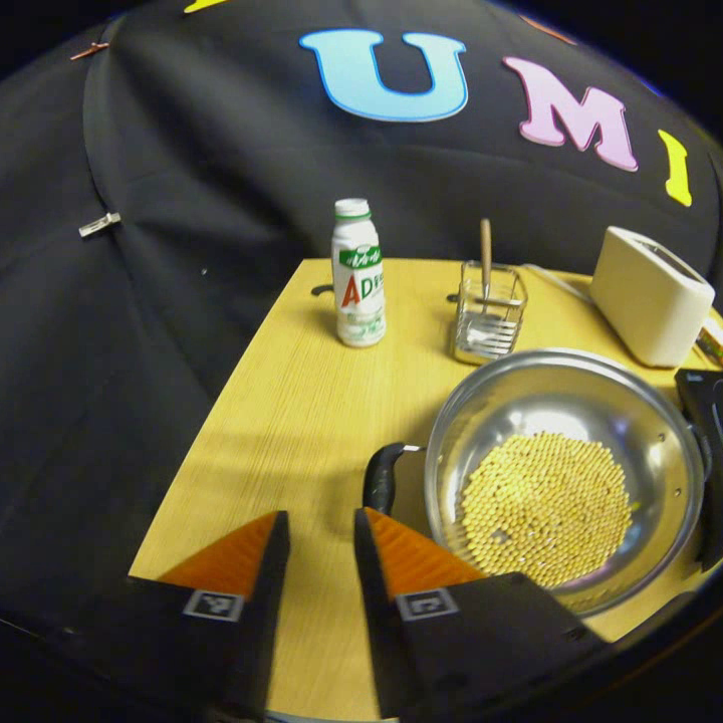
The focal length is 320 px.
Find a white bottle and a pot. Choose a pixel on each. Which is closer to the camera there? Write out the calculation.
White bottle: at (357, 272), depth ≈ 31.8 cm
Pot: at (565, 471), depth ≈ 21.6 cm
Comparison: 21.6 < 31.8
Closer to the camera: pot
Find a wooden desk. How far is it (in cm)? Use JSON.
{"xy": [299, 403], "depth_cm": 32.1}
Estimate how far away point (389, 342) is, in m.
0.385
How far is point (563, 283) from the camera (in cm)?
45.3
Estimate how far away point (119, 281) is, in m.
0.556
